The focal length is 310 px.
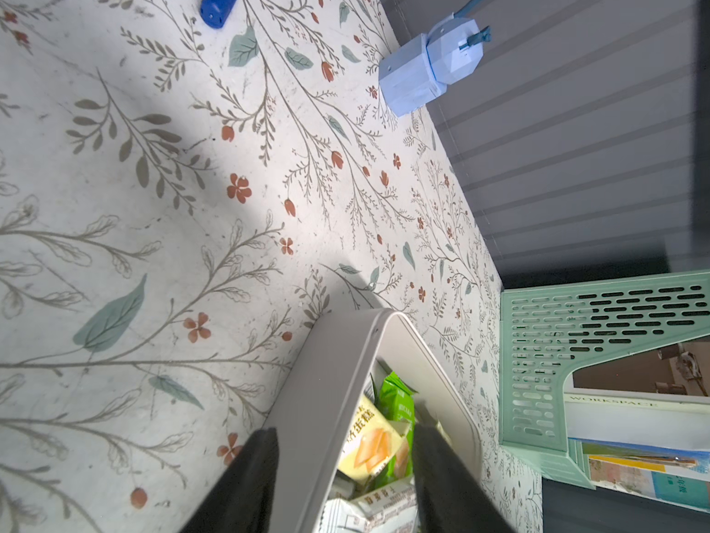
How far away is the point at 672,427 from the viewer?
421mm

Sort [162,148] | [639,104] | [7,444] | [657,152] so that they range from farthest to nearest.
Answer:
[657,152] → [639,104] → [162,148] → [7,444]

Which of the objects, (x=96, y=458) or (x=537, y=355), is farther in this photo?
(x=537, y=355)

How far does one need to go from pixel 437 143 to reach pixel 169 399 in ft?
1.437

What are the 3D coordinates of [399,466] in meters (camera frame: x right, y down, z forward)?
(0.030, 0.128, 0.212)

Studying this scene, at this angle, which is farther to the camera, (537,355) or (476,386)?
(537,355)

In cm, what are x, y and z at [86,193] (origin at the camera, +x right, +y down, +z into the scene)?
(-11.3, -2.9, 12.4)

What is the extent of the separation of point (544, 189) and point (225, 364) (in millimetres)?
534

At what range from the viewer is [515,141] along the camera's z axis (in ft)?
1.552

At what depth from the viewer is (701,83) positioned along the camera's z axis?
1.214ft

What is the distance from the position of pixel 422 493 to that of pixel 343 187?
0.221 m

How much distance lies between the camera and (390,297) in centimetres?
30.2

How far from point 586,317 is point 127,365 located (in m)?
0.606

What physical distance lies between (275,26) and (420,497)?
0.908 ft

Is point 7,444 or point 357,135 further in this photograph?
point 357,135

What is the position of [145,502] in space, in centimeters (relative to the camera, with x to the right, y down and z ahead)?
(-8.9, 9.4, 12.6)

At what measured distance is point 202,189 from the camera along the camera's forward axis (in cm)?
16.5

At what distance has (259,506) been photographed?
0.077m

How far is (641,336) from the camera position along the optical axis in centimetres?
46.0

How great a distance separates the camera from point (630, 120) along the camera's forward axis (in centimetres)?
41.4

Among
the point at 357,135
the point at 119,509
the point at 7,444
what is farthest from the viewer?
the point at 357,135

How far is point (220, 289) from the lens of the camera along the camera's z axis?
165 mm

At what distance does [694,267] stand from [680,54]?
13.25 inches
